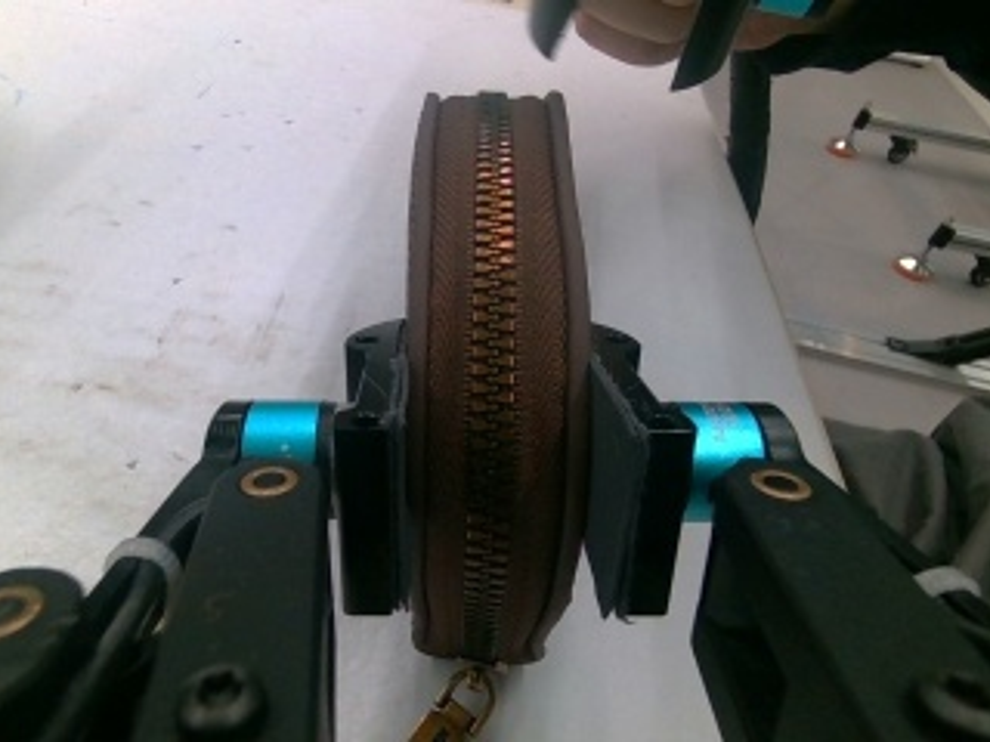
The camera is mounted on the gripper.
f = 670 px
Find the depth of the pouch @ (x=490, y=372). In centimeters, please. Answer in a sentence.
The camera is separated from the pouch @ (x=490, y=372) by 8.9 cm.
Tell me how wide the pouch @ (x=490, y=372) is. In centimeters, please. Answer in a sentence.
The width across the pouch @ (x=490, y=372) works out to 2.4 cm.
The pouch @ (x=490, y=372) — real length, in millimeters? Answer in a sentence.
At its longest, the pouch @ (x=490, y=372) measures roughly 91 mm.
